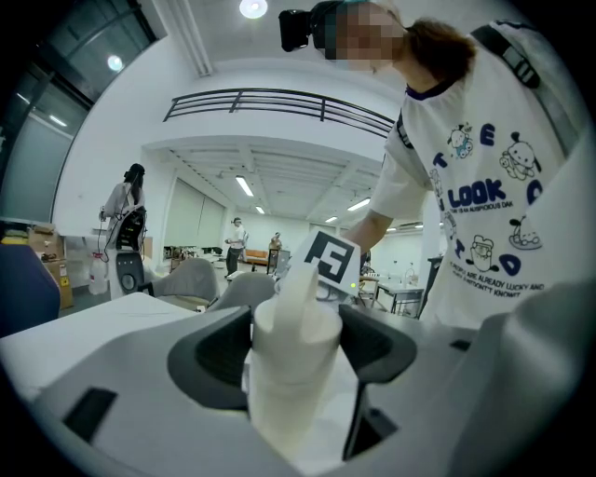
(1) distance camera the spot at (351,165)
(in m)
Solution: approx. 2.189 m
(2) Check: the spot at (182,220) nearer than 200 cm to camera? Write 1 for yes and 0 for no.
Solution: 0
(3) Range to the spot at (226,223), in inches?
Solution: approx. 200.7 in
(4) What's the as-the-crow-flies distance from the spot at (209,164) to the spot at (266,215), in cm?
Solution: approx. 292.7 cm
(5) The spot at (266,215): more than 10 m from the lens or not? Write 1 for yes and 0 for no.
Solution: 0
